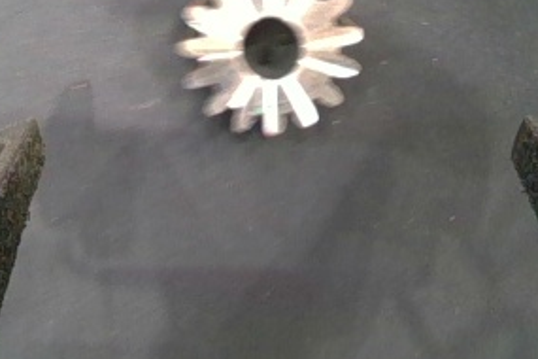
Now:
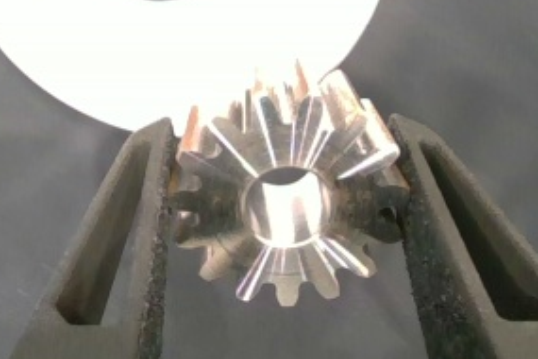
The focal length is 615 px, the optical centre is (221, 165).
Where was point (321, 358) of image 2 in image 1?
[237, 167]
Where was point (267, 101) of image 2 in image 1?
moved
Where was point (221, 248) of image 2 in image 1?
moved
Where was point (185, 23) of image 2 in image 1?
out of view
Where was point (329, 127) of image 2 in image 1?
moved
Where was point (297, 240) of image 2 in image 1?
moved
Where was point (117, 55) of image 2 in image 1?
out of view
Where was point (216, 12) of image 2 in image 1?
out of view
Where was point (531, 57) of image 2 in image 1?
out of view
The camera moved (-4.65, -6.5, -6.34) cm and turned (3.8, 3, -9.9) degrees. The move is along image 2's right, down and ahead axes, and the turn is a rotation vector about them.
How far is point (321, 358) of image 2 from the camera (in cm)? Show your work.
Same point in image 1: (237, 167)
Lens distortion: small
Corrected for the turn = (237, 167) rotated by (-3.8, -3, 9.9) degrees = (201, 208)
Disparity in y = 208 - 358 = -150 px
Pixels from centre = 208 - 165 = 43 px
Depth = (focal length × move down - pixels from centre × move ahead) / disparity = (615 × (-6.5) - 43 × (-6.34)) / (-150) = (-3997.5 - (-272.62)) / (-150) = -3724.88 / (-150) = 24.8 cm
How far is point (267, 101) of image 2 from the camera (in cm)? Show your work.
Same point in image 1: it moved, so can't triangulate
Depth by eye ≈ 10.6 cm
